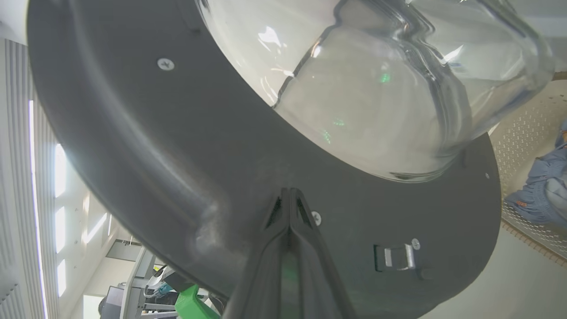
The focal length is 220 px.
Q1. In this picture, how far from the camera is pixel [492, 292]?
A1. 413 millimetres

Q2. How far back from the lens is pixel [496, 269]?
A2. 420 millimetres

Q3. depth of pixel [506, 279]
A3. 399 millimetres

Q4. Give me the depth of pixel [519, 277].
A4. 382 millimetres

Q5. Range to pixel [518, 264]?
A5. 391 millimetres

